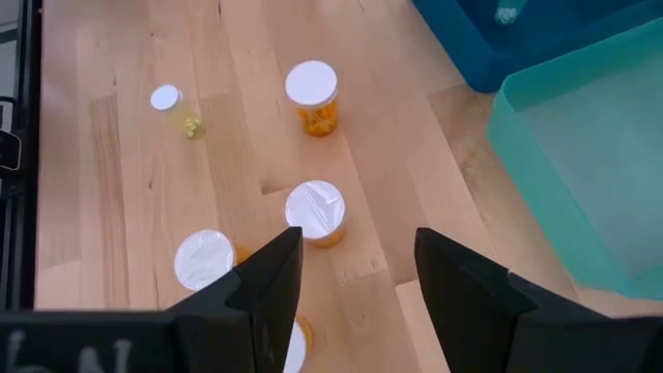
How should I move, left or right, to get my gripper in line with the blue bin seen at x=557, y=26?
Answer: right
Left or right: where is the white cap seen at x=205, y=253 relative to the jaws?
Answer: left
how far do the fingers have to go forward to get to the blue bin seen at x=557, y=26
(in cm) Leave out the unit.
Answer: 30.6
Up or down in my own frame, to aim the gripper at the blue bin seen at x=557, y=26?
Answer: up
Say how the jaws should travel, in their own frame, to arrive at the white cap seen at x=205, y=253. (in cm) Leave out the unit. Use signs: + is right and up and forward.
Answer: (-10.3, -7.6, 11.8)
